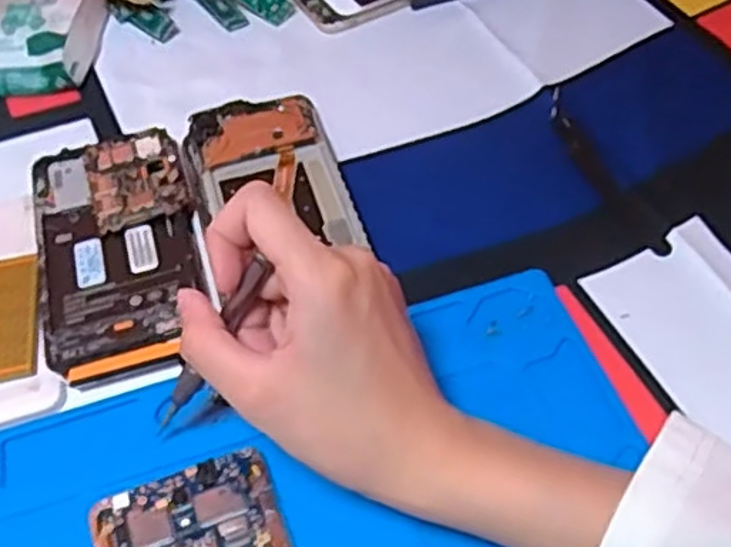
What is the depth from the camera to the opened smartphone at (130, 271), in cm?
42.1
